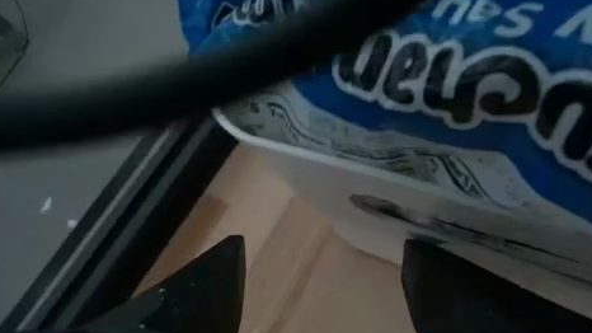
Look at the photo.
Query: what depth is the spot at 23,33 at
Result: 2.09 m, roughly.
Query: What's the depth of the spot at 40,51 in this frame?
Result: Somewhere near 1.95 m.
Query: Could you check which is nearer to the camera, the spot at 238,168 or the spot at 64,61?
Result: the spot at 238,168
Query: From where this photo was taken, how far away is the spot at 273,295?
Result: I'd estimate 0.15 m.
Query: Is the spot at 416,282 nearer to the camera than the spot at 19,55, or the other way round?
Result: That would be the spot at 416,282.
